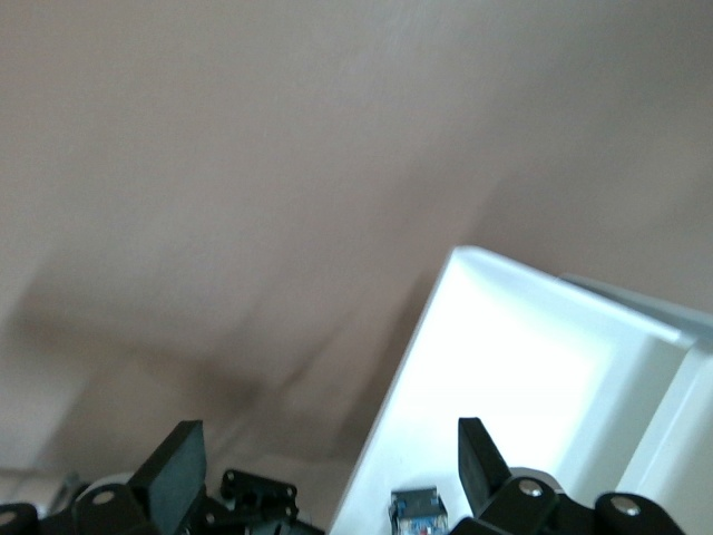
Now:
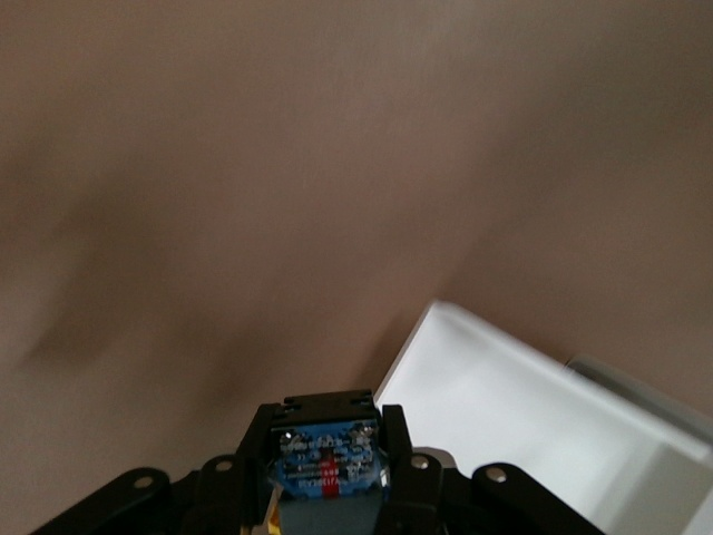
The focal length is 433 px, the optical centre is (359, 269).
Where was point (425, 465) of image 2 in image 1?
on the gripper
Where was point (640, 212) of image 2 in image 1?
[606, 123]
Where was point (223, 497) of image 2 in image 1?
on the gripper
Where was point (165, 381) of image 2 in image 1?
[158, 341]
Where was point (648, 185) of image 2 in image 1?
[612, 94]
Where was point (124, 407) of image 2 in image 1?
[123, 369]
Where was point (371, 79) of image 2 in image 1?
[315, 22]
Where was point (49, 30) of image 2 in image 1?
[0, 14]
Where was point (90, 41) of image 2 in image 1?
[40, 20]
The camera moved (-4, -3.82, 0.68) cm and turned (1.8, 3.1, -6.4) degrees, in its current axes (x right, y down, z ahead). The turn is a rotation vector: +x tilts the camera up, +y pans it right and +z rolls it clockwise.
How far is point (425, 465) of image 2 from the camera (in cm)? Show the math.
In image 1: it moves with the camera, so can't triangulate
Depth ~ 11.4 cm
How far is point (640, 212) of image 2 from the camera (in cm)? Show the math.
In image 1: (606, 123)
Lens distortion: small
Corrected for the turn = (606, 123) rotated by (-1.8, -3.1, 6.4) degrees = (587, 168)
Shift in x = 587 - 640 = -53 px
Pixels from centre = 587 - 359 = 228 px
Depth = (focal length * move right - pixels from centre * move ahead) / shift = (433 * (-4) - 228 * 0.68) / (-53) = (-1732 - 155.04) / (-53) = -1887.04 / (-53) = 35.6 cm
